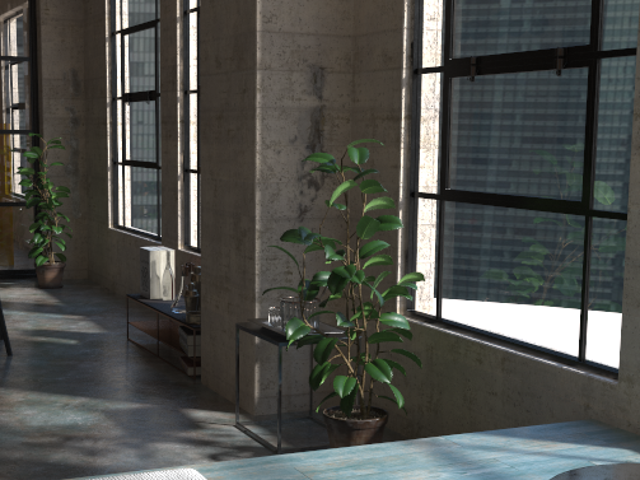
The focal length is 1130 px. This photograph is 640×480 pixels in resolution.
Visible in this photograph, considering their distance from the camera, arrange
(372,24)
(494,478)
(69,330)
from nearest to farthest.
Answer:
1. (494,478)
2. (372,24)
3. (69,330)

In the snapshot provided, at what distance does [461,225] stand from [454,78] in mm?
712

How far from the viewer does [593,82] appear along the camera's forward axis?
4548 mm

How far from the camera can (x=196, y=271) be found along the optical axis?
24.8 ft

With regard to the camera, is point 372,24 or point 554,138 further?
point 372,24

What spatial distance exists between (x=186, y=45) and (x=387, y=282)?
388 cm

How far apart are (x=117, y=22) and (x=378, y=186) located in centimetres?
661

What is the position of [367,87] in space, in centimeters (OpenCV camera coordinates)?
(26, -82, 619)

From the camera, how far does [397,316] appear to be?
5.32 metres

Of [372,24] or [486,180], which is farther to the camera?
[372,24]

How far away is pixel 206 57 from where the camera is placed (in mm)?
6816

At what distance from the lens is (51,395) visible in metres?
6.71

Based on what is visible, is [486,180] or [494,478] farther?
[486,180]

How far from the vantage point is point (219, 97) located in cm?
664

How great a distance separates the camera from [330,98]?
6.31 m

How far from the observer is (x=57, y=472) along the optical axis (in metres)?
5.15

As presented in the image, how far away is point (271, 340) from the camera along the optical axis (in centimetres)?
555

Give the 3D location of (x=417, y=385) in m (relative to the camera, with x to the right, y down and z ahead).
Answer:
(0.50, 0.74, 5.75)

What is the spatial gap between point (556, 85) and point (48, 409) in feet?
11.1

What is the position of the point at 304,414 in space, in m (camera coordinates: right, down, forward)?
(-0.09, 0.98, 6.33)

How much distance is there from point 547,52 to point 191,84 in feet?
15.5

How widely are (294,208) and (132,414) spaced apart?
4.81ft

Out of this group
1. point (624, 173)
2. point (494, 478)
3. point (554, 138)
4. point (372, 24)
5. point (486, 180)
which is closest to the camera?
point (494, 478)
